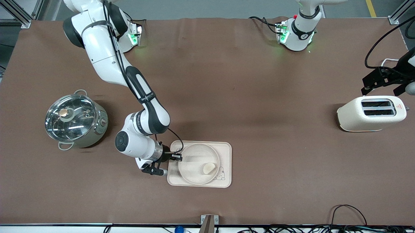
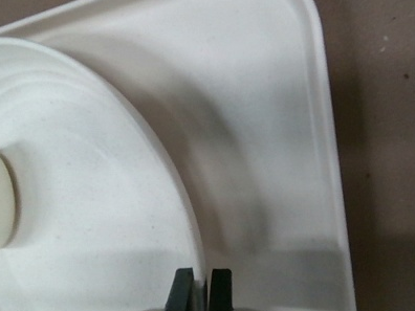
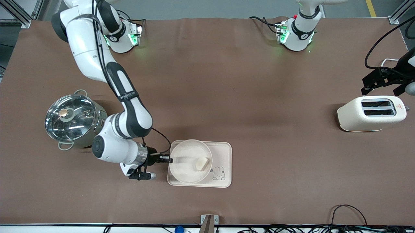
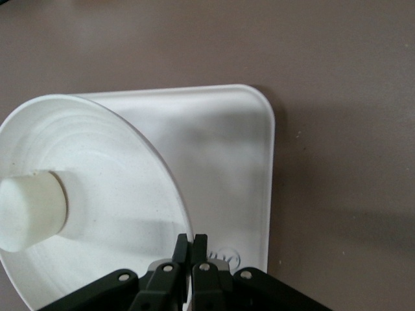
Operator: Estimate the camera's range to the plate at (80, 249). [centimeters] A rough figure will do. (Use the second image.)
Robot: 21cm
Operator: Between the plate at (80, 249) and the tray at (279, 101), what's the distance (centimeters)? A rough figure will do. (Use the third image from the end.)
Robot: 13cm
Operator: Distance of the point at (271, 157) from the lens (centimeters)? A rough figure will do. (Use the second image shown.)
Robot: 16cm
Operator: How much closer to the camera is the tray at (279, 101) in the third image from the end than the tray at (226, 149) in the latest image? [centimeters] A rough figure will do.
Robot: 9cm
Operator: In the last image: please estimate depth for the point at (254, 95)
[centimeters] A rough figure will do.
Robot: 22cm
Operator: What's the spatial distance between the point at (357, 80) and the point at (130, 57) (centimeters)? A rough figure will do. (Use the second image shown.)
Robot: 10cm
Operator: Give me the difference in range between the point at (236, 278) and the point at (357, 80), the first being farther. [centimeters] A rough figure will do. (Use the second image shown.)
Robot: 4cm
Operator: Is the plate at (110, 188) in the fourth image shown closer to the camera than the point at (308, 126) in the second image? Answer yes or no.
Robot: No
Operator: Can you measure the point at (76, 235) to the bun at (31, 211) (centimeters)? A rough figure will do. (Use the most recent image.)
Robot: 4cm
